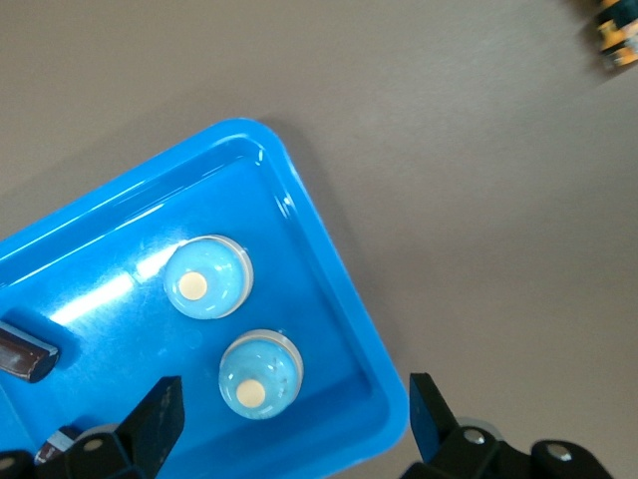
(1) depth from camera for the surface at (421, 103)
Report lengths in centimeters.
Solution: 28.6 cm
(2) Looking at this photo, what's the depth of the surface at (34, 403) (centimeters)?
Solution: 32.5 cm
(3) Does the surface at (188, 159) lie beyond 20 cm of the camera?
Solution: yes
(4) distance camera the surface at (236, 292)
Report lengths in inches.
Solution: 11.0 in
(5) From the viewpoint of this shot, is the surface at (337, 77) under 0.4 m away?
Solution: yes
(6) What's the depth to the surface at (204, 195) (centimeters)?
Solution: 30.0 cm
